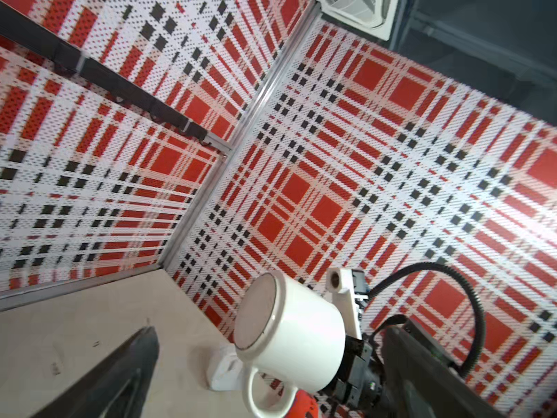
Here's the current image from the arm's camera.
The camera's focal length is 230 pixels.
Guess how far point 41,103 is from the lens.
34.3 cm
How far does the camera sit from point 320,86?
73.1 cm
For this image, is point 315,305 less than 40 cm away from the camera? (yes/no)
yes
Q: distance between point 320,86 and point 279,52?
16.6 cm
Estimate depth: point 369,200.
68.0 cm
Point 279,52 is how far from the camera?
73.3 cm
